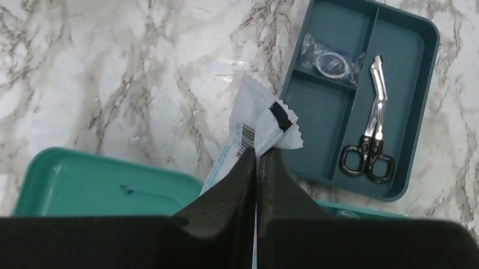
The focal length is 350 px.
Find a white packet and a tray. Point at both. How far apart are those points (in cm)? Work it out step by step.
White packet: pixel (261, 121), depth ≈ 14.1 cm
Tray: pixel (357, 25), depth ≈ 42.6 cm
Offset across the image ≈ 14.9 cm
Depth offset = 42.6 − 14.1 = 28.5 cm
Total distance = √(offset across the image² + depth offset²) = √(14.9² + 28.5²) = 32.2 cm
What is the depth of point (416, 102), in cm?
40.4
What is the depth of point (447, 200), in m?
0.40
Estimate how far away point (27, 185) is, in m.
0.28
